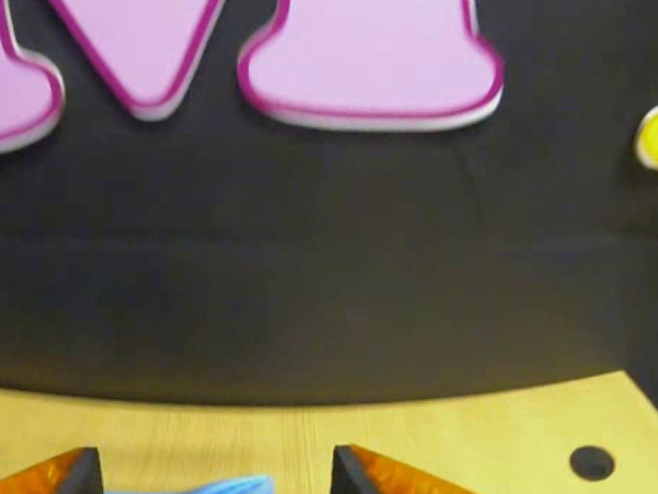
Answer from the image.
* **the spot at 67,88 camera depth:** 0.206 m.
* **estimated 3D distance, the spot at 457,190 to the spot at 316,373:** 0.220 m.
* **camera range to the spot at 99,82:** 0.209 m.
